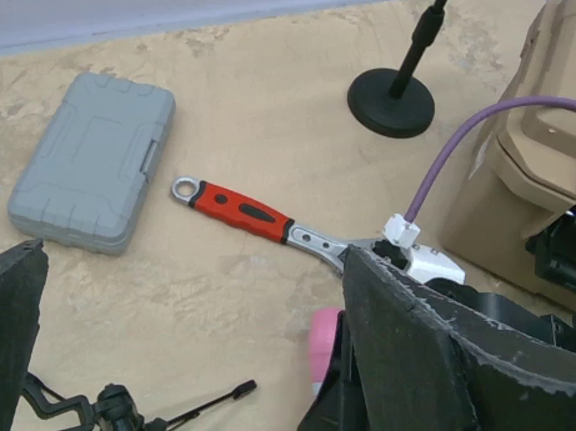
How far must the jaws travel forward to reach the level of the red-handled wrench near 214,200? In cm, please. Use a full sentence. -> The fingertips would draw level with the red-handled wrench near 214,200 after a forward move of 26.7 cm.
